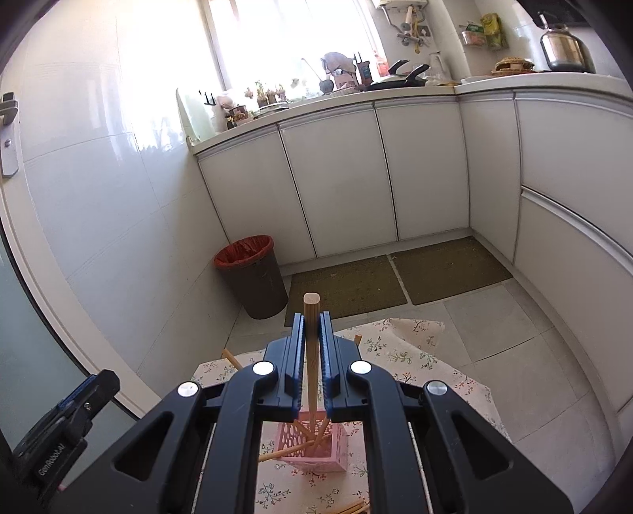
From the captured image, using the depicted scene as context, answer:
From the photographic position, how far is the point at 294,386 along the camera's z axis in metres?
0.071

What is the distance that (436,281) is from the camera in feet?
3.014

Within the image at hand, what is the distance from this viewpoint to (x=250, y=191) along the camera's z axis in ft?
3.342

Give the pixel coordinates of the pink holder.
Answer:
(317,451)

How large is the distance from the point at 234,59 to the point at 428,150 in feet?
4.655

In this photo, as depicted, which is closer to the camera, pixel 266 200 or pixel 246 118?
pixel 266 200

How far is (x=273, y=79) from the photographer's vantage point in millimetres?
1258

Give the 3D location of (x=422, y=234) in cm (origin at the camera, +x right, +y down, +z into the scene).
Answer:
(53.6, -13.1, 109.5)

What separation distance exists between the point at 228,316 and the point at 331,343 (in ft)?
3.326

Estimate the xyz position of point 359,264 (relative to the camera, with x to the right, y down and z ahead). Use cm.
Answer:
(22.9, 1.7, 118.0)

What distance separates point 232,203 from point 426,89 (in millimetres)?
991

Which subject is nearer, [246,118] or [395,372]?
[395,372]

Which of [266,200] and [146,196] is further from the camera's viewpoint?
[266,200]

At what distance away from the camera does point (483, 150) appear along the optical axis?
725 millimetres

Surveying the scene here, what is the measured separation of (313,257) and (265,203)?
0.349 metres

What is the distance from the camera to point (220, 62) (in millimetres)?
1189

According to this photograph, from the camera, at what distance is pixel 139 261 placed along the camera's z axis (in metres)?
0.575

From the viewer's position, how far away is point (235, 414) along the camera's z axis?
53 millimetres
